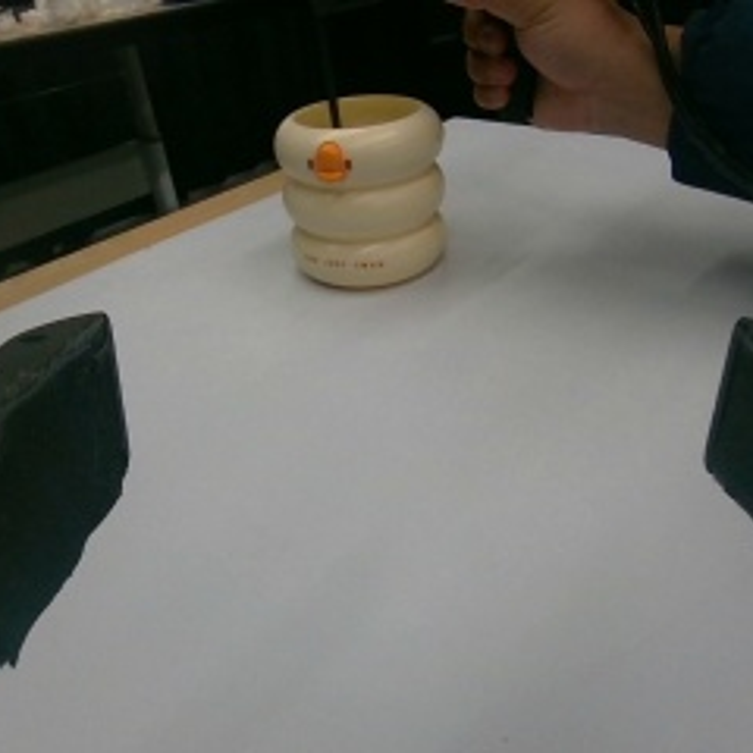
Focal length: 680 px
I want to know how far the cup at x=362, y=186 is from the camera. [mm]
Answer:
396 mm, roughly.
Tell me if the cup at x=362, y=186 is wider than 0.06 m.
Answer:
yes
